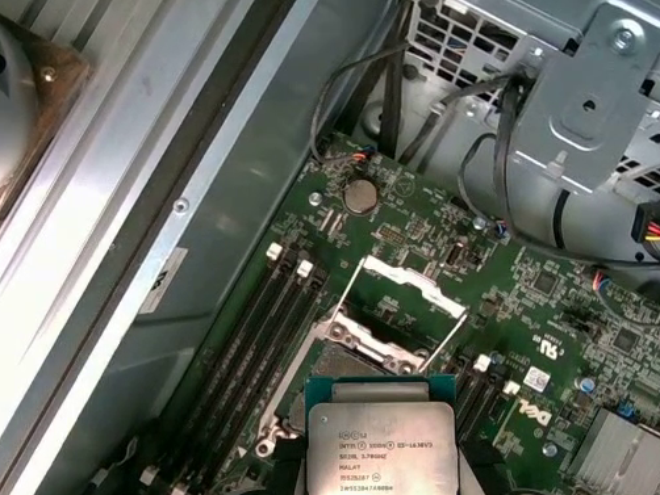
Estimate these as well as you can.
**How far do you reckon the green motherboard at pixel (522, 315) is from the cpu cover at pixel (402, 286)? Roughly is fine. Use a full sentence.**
The distance from the green motherboard at pixel (522, 315) to the cpu cover at pixel (402, 286) is 0.07 meters.

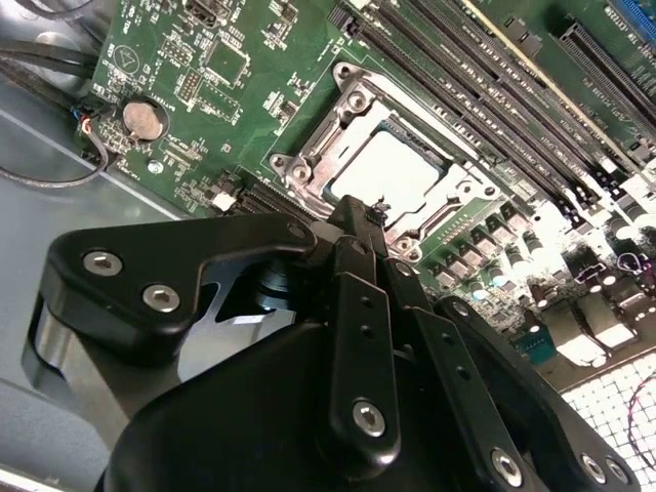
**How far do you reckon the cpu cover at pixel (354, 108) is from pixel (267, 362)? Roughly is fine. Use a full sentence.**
The distance from the cpu cover at pixel (354, 108) to pixel (267, 362) is 0.14 meters.

